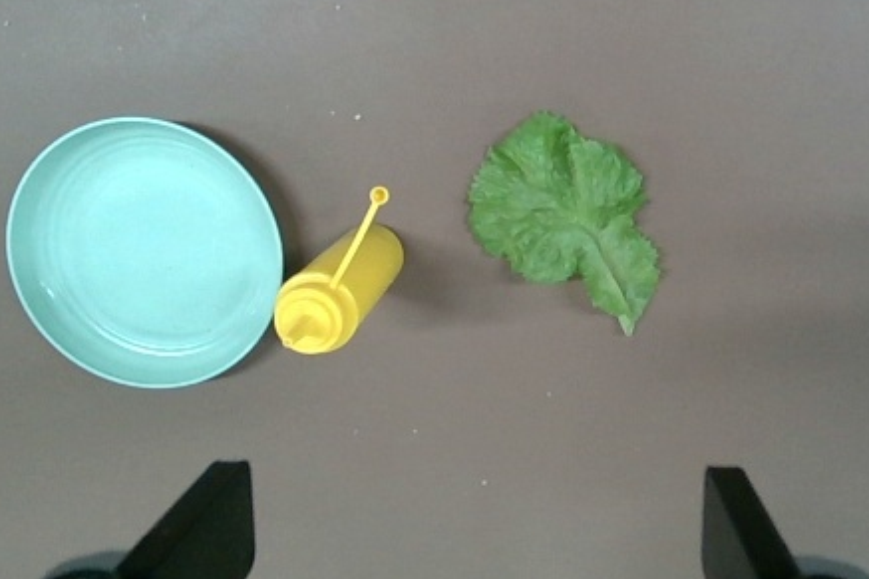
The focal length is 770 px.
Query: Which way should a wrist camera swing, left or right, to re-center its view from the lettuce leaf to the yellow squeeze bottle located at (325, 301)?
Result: Left
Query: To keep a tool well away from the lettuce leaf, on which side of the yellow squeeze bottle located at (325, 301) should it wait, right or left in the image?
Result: Left
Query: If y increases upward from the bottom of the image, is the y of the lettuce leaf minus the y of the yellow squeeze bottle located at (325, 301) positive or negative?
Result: Positive
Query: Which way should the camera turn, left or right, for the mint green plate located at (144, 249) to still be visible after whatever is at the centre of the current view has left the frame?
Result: Left
